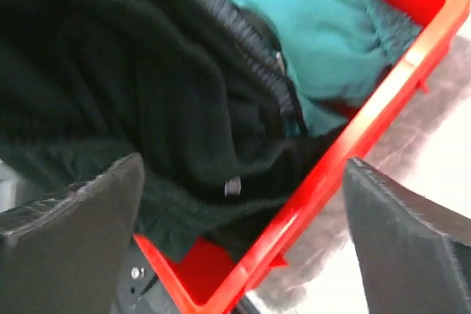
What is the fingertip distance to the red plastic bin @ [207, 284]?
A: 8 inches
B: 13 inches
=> A
